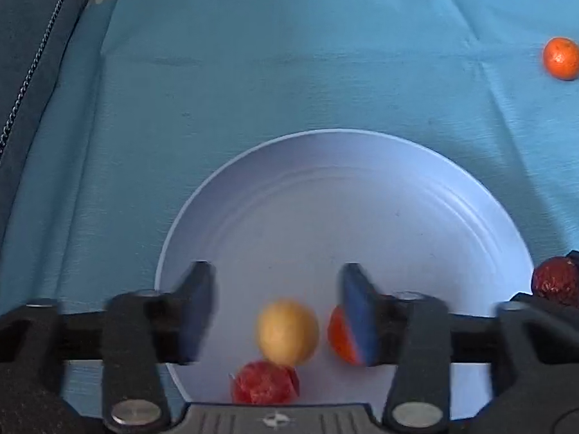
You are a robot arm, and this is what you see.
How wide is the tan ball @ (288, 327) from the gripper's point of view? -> It's about 2.8 cm across.
